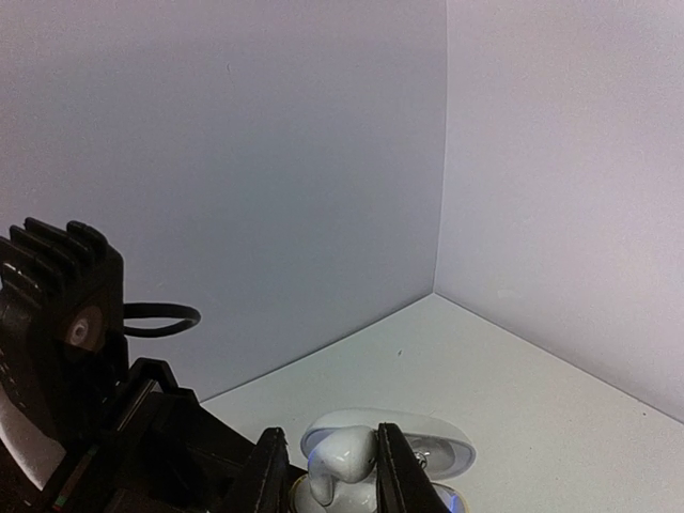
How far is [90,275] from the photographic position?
0.07 metres

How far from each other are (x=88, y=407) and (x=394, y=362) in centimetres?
54.1

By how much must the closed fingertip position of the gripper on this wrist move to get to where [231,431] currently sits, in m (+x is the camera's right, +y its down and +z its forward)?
(-0.037, 0.011, 0.026)

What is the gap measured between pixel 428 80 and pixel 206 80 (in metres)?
0.38

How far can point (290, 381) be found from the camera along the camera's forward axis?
1.779 ft

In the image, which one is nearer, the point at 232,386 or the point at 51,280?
the point at 51,280

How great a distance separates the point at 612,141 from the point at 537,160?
135 millimetres

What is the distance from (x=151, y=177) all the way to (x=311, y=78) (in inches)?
9.37

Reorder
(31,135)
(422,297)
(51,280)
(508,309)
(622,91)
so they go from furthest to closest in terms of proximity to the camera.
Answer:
(422,297)
(508,309)
(622,91)
(31,135)
(51,280)

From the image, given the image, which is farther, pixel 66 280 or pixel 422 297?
pixel 422 297

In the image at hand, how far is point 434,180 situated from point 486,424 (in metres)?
0.43

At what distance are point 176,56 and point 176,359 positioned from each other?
14.77 inches

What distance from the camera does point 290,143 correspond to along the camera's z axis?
1.498 feet

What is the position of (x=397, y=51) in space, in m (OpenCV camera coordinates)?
(0.098, -0.322, 0.510)

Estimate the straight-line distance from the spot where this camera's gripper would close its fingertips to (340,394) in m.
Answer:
0.45

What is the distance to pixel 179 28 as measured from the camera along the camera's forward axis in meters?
0.32

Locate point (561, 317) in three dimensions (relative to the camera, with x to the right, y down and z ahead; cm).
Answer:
(39.7, 10.6, 55.3)

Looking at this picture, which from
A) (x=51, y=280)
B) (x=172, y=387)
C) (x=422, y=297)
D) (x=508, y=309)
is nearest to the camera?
(x=51, y=280)

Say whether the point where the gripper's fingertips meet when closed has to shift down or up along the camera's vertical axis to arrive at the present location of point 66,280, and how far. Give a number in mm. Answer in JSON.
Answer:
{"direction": "up", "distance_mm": 47}

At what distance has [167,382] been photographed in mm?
143

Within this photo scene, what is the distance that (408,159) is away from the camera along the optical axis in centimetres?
60.2

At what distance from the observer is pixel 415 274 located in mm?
717

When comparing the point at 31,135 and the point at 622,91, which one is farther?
the point at 622,91

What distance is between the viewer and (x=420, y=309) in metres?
0.72

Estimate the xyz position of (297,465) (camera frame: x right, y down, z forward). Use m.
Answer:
(-0.046, 0.256, 0.402)

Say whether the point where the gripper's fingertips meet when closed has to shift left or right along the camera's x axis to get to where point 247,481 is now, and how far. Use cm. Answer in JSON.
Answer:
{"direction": "left", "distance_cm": 1.8}

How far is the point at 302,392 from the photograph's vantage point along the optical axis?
0.52m
